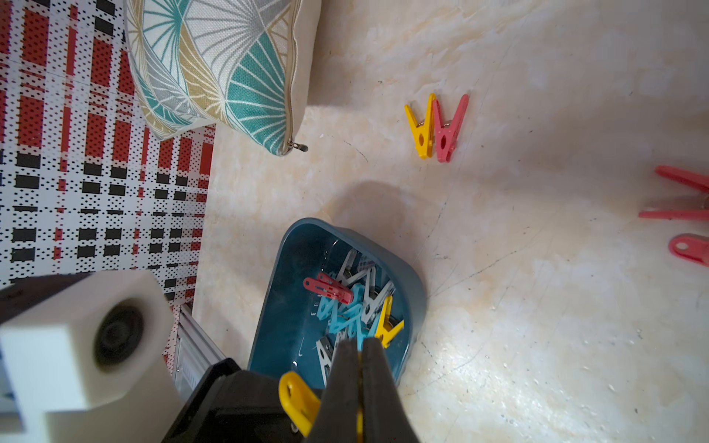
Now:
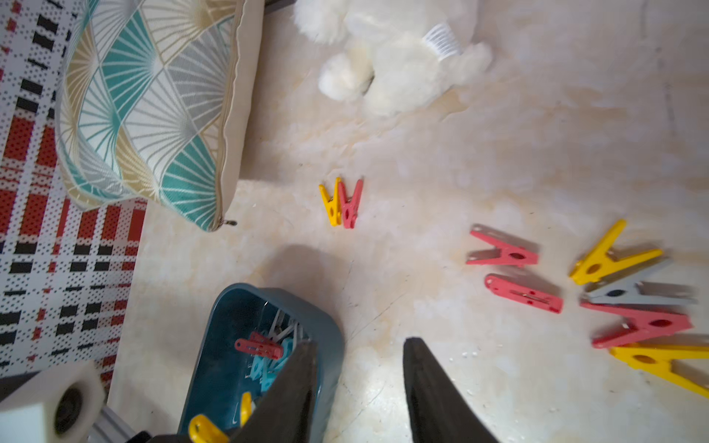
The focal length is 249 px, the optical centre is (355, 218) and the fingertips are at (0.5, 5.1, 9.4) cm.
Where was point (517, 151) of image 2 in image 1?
out of view
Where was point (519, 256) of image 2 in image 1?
out of view
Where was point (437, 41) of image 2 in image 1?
out of view
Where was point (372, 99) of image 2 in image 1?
out of view
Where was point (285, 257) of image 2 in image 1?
[356, 195]
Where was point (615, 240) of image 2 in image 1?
out of view
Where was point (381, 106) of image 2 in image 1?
out of view
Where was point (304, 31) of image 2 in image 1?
out of view
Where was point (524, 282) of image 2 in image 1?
out of view
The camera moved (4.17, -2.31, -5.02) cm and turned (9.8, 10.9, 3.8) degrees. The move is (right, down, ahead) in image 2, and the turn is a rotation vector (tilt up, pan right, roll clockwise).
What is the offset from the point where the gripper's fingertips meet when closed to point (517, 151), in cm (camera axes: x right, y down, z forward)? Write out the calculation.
In image 1: out of view, so can't triangulate
Depth by eye ~ 23.7 cm
Right of the camera ~ 15.4 cm
Down from the camera ~ -5.9 cm
From the fingertips = (right, down, depth) - fingertips = (15.4, -5.9, 23.7) - (0.5, 5.1, 9.4) = (14.9, -11.0, 14.3) cm
Between the fingers? no
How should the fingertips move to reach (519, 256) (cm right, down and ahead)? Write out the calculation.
In image 1: out of view, so can't triangulate
Depth by eye ~ 21.8 cm
Right of the camera ~ 14.3 cm
Down from the camera ~ 3.1 cm
From the fingertips = (right, down, depth) - fingertips = (14.3, 3.1, 21.8) - (0.5, 5.1, 9.4) = (13.8, -2.0, 12.4) cm
Between the fingers? no
